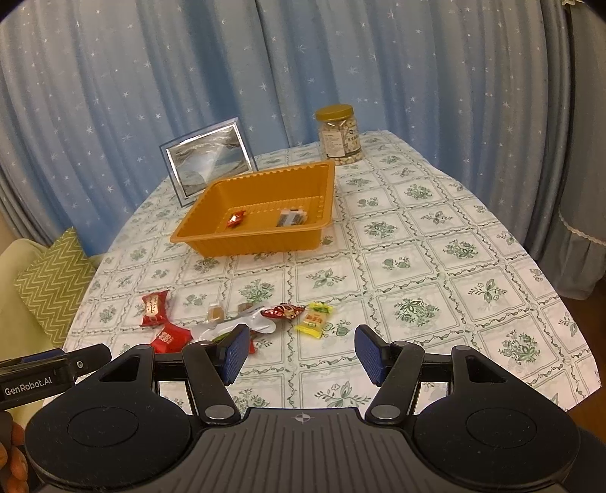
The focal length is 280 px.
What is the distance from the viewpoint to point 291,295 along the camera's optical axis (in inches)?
14.88

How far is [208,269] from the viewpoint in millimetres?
462

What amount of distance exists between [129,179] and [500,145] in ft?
5.101

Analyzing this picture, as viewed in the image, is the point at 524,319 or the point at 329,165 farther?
the point at 329,165

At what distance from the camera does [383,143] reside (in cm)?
73.0

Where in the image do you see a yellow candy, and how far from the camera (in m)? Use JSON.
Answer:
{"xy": [314, 319], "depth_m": 0.324}

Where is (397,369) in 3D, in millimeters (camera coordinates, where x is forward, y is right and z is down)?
(75, 28, 31)

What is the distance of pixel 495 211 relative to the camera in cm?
116.3

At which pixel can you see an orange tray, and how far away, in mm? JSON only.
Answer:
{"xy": [242, 243], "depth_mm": 439}

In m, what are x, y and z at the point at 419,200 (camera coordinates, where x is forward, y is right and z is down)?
(0.482, 0.216, -0.114)

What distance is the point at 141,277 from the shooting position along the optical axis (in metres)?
0.494

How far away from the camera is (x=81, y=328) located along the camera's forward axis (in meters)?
0.410

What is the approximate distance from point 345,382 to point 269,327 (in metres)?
0.110

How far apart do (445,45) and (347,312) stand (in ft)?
3.101

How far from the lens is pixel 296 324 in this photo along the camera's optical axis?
33.7 centimetres

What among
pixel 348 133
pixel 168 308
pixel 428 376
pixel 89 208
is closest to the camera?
pixel 428 376

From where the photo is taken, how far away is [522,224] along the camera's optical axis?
43.13 inches

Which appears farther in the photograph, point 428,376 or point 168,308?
point 168,308

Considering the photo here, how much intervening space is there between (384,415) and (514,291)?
34.1 centimetres

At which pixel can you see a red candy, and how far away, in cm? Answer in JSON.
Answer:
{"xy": [282, 312], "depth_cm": 32.6}
